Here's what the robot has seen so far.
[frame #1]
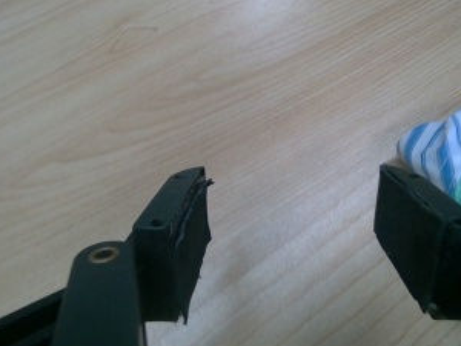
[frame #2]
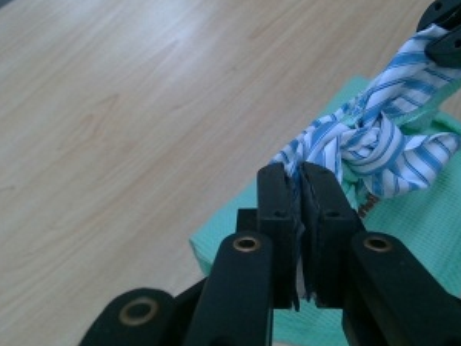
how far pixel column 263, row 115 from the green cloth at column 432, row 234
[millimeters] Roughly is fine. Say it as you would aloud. one hundred thirty-five millimetres
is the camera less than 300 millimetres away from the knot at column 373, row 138 yes
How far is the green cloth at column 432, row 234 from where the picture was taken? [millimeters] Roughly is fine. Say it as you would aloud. one hundred eighty-two millimetres
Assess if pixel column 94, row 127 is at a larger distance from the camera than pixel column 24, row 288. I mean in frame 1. yes
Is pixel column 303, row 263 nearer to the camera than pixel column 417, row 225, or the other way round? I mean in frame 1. pixel column 417, row 225
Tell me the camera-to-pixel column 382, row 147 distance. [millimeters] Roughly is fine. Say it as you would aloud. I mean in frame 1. one hundred fifty-seven millimetres
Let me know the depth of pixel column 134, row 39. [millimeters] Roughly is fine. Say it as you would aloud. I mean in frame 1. two hundred eight millimetres
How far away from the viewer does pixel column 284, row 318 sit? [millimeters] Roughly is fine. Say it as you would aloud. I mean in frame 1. one hundred thirty-one millimetres
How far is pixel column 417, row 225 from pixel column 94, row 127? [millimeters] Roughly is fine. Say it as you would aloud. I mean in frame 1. one hundred sixty-two millimetres
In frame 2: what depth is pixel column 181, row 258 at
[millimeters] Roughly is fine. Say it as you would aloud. two hundred four millimetres
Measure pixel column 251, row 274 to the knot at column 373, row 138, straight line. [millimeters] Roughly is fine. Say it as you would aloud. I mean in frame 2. seventy-nine millimetres
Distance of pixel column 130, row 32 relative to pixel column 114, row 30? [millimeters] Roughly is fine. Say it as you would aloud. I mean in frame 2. seventeen millimetres
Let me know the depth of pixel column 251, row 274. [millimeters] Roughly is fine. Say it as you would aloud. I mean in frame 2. sixty-one millimetres
